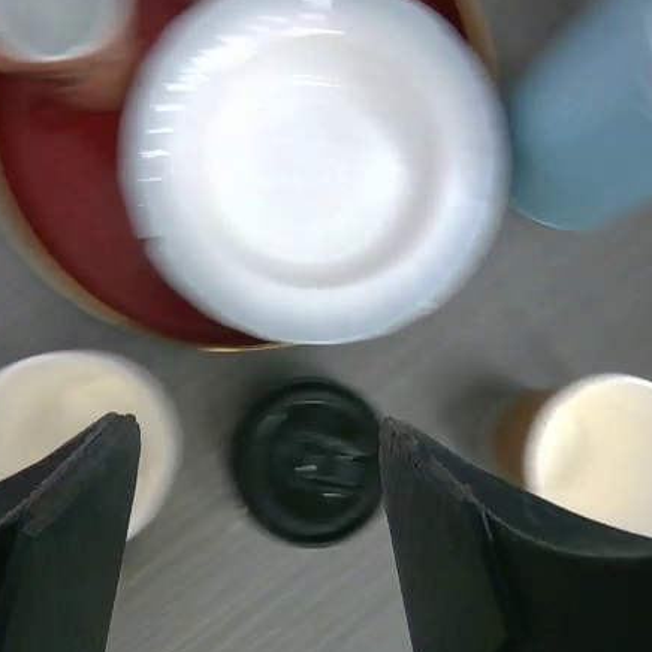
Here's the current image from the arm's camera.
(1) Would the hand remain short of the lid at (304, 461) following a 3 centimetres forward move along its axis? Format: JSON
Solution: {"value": true}
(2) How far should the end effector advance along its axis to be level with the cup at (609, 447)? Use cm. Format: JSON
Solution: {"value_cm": 9.0}
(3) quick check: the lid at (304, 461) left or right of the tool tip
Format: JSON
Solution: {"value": "right"}
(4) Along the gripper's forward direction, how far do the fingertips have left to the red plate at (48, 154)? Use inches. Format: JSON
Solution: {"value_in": 9.5}
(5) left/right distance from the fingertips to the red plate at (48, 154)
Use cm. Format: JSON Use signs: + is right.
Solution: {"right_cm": -13.1}
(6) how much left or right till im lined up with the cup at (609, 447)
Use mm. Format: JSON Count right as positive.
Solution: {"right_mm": 200}
